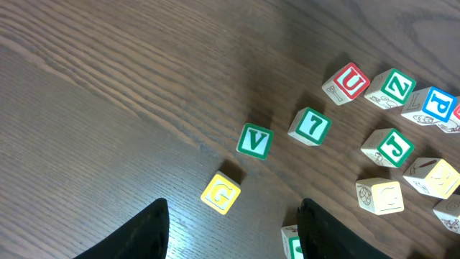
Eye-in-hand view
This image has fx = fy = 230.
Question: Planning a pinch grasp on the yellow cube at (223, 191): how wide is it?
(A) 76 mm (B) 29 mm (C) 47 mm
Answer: B

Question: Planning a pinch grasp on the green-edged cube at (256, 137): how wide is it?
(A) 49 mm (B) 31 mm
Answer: B

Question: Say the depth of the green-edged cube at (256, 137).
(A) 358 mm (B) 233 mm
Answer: B

